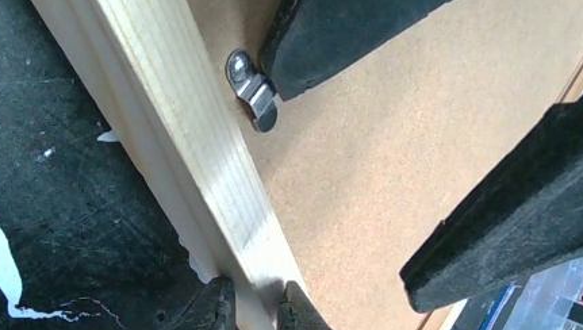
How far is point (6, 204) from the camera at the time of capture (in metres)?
0.101

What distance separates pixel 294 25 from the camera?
122mm

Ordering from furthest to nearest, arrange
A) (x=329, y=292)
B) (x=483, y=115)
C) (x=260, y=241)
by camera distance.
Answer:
(x=483, y=115), (x=329, y=292), (x=260, y=241)

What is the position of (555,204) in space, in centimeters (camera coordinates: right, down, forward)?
(3.6, 0.6, 8.1)

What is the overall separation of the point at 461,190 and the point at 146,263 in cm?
17.2

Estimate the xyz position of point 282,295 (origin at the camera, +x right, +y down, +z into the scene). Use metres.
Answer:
(-0.002, 0.033, 0.146)

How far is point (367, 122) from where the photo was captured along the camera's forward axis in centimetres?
18.1

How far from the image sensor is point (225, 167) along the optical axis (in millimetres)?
117

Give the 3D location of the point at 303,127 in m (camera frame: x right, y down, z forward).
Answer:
(0.003, -0.009, 0.155)

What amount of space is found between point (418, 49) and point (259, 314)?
0.330 feet

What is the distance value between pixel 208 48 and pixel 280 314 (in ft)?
0.188

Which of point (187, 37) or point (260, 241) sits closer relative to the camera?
point (187, 37)

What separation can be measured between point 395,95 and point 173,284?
0.305ft

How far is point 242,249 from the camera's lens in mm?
128

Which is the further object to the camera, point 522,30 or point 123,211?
point 522,30

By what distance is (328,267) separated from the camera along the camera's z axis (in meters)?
0.186

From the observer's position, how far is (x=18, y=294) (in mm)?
108

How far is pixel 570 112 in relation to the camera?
2.88 inches

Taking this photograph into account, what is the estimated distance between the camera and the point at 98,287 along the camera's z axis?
124mm

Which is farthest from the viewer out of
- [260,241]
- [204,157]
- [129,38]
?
[260,241]

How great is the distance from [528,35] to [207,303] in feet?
0.699

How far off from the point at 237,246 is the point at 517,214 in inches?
2.52

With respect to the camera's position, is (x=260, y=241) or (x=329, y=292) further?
(x=329, y=292)
